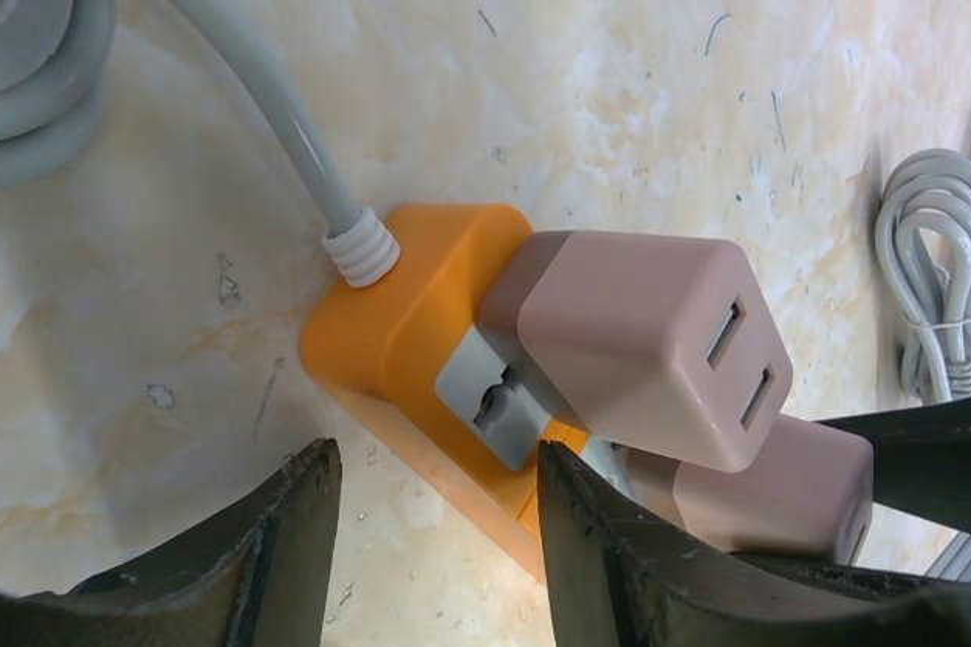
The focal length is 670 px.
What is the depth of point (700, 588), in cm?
7.2
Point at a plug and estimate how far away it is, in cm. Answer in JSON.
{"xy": [627, 324], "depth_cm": 10.5}
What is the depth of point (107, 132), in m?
0.115
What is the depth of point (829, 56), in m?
0.273
